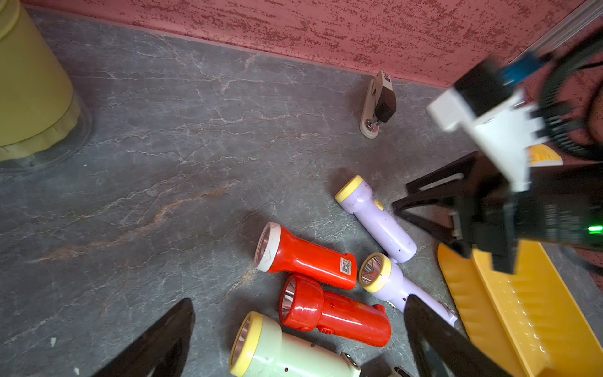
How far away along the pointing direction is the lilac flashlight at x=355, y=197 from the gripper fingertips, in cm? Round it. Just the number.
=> 18
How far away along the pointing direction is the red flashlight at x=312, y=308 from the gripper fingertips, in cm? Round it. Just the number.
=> 7
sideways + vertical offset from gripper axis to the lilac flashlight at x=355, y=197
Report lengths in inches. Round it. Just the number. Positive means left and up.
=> -3, -2
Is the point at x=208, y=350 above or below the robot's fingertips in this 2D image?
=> below
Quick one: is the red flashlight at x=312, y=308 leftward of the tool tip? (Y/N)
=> N
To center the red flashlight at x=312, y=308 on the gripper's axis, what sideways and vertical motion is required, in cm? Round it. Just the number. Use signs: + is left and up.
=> -1, -10
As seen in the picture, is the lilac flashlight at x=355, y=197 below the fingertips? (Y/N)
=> N
